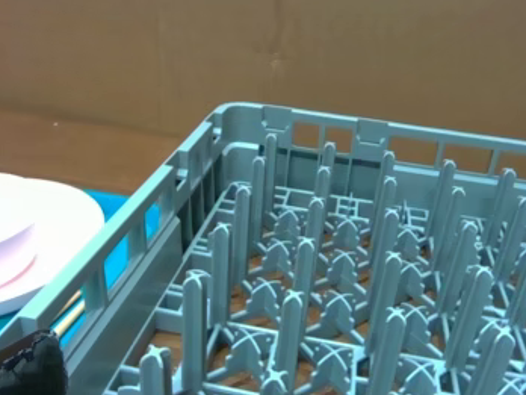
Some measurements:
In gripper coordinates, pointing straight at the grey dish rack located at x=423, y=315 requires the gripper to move down.
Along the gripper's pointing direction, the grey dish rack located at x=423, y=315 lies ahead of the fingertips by 0.214 m.
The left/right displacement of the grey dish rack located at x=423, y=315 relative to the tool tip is 0.092 m to the right.
